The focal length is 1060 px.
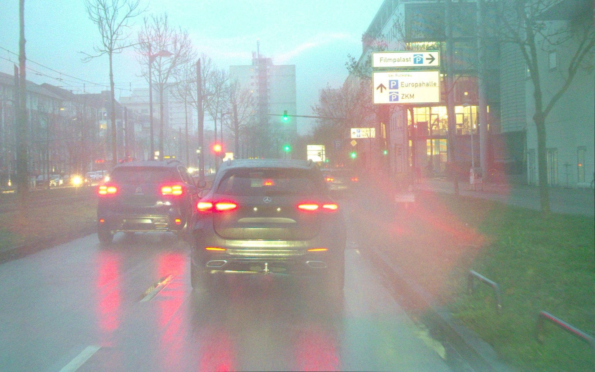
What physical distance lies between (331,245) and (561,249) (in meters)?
5.48

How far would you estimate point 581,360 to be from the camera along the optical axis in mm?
7264

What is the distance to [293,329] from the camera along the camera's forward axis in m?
11.7

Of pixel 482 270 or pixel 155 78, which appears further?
pixel 155 78

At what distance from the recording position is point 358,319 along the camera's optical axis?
11665 millimetres

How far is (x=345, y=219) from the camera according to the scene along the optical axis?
468 inches

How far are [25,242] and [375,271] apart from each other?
925 cm

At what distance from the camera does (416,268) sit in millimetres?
14223

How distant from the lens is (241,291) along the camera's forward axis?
11.8 m

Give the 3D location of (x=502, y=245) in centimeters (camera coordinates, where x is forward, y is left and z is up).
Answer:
(1717, -334, -102)

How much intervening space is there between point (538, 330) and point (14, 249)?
1155cm

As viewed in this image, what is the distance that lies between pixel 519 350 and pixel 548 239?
10.8 metres

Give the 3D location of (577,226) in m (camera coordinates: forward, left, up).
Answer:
(21.43, -5.70, -0.89)

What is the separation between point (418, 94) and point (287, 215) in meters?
19.9

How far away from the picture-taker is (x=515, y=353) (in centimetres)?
757

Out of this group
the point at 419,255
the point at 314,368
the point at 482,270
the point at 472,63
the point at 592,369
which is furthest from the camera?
the point at 472,63

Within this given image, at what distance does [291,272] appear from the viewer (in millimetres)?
11843

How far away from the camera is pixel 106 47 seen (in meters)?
36.3

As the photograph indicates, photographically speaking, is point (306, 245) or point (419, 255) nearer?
point (306, 245)

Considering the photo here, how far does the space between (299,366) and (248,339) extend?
634 mm

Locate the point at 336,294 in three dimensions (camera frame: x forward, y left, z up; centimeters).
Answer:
(1176, -45, -124)

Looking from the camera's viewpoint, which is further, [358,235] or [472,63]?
[472,63]

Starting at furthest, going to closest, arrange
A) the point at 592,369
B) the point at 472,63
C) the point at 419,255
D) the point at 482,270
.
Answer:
the point at 472,63 > the point at 419,255 > the point at 482,270 > the point at 592,369
